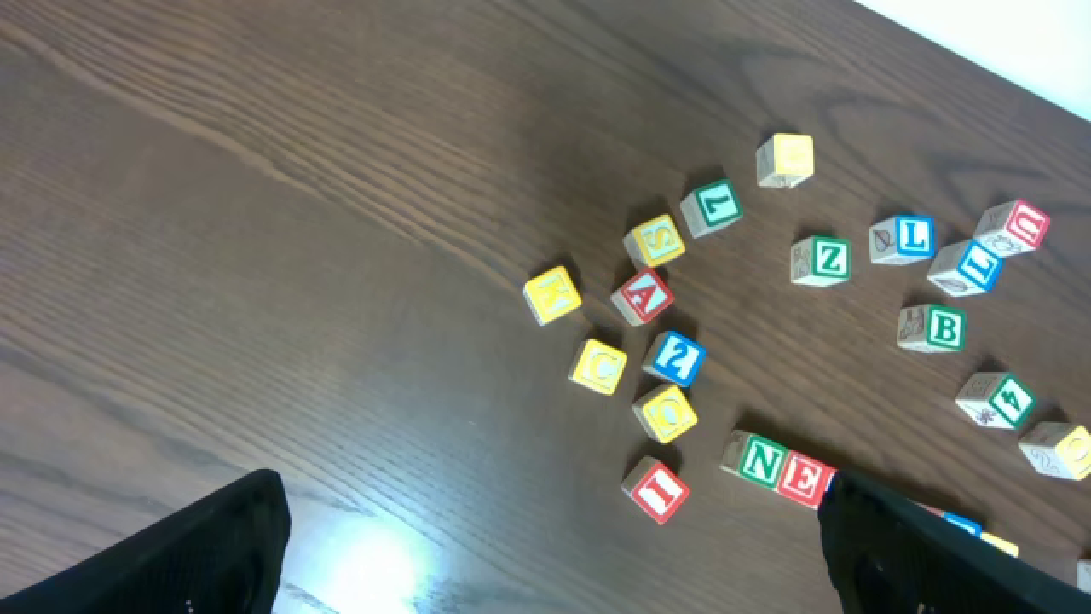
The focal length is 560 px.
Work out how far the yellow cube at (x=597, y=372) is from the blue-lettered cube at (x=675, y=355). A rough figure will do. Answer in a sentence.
A string stretched from the yellow cube at (x=597, y=372) to the blue-lettered cube at (x=675, y=355) would measure 2 inches.
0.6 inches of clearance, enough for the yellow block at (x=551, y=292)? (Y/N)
N
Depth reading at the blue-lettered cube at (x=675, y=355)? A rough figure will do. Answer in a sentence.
In camera coordinates, the blue-lettered cube at (x=675, y=355) has a depth of 15 inches.
